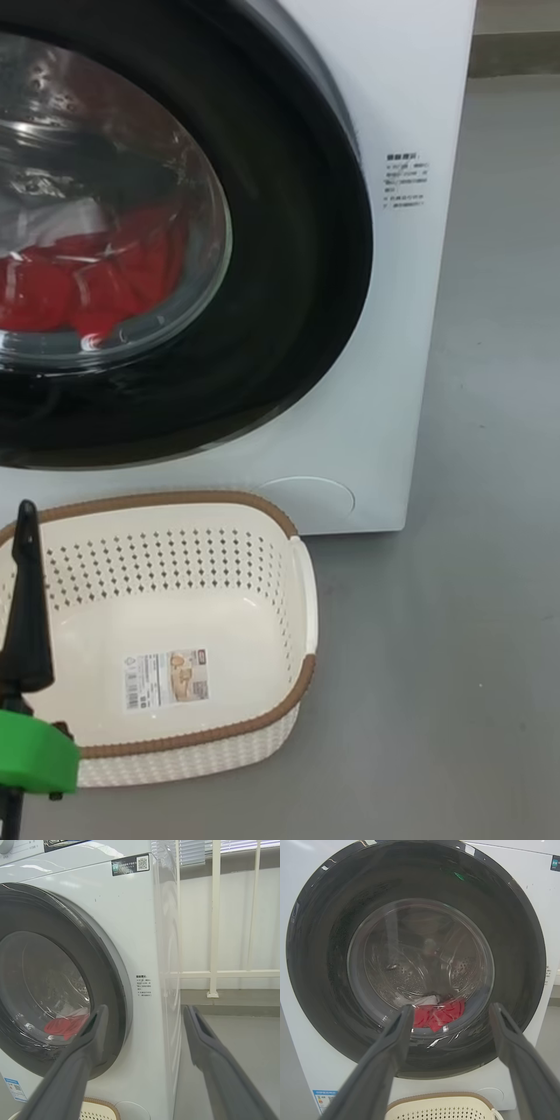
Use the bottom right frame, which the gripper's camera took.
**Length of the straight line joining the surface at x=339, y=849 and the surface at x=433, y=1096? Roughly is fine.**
0.57 meters

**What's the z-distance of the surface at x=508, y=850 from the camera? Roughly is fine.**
0.31 meters

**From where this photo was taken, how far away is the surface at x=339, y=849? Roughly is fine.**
0.34 meters

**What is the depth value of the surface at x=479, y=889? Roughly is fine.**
0.32 meters

